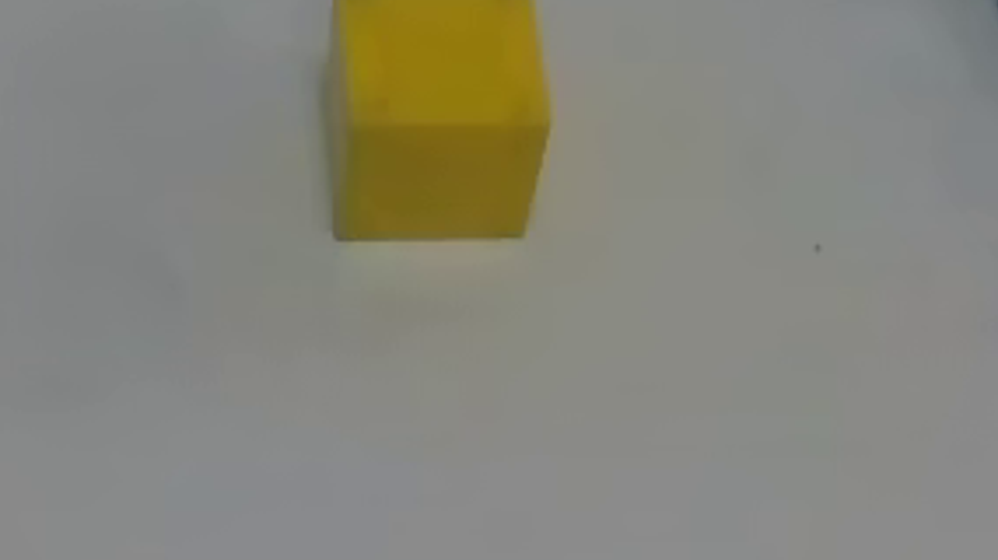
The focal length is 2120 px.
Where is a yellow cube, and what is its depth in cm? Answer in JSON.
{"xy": [439, 106], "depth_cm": 41.1}
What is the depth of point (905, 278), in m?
0.45
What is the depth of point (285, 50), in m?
0.47
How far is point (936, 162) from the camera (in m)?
0.47
